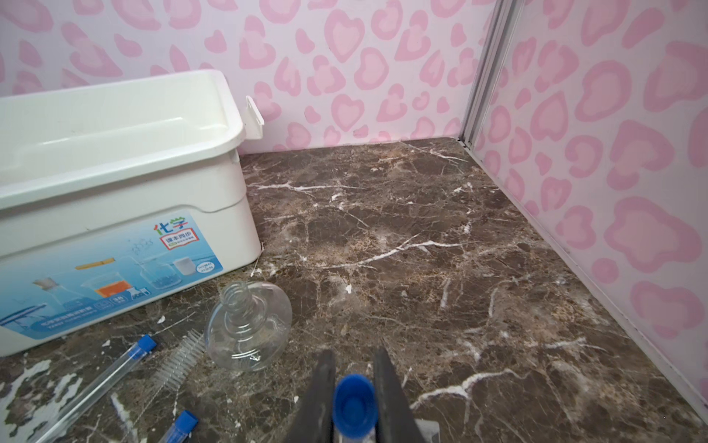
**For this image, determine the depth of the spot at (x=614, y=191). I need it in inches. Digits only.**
13.3

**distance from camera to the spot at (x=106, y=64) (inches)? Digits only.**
17.2

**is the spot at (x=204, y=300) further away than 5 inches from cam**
Yes

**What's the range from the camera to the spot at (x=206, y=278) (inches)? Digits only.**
12.0

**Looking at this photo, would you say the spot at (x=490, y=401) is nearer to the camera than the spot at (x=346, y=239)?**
Yes

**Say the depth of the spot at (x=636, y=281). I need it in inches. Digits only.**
12.7

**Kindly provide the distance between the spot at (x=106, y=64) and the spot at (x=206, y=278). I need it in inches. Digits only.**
17.1

